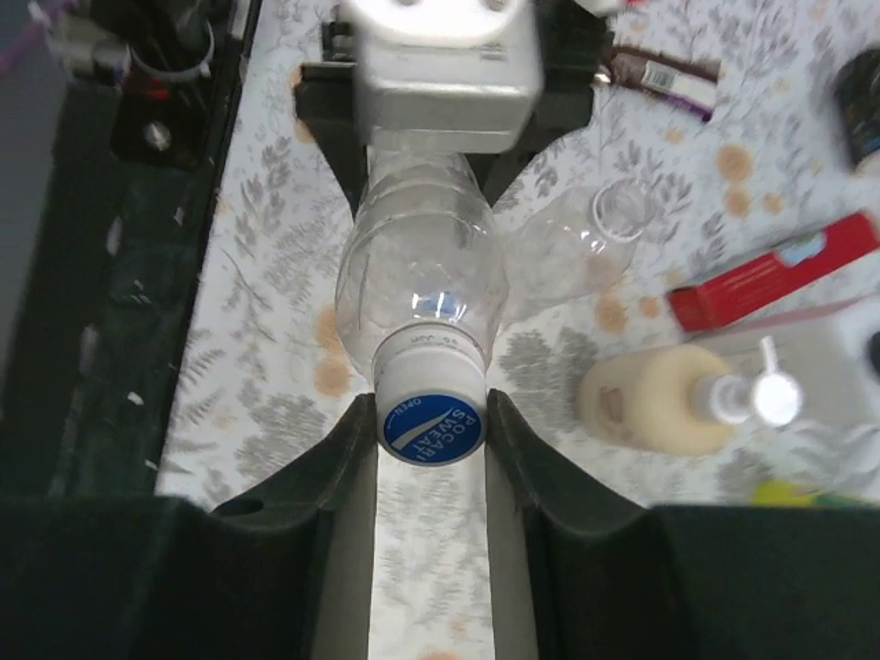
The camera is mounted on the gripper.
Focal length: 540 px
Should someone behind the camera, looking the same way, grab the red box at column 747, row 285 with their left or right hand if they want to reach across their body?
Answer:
left
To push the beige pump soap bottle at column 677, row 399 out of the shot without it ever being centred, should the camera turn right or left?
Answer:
left
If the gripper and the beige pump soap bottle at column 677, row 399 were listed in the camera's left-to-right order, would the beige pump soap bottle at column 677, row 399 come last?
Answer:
yes
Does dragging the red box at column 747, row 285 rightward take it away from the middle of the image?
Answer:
yes
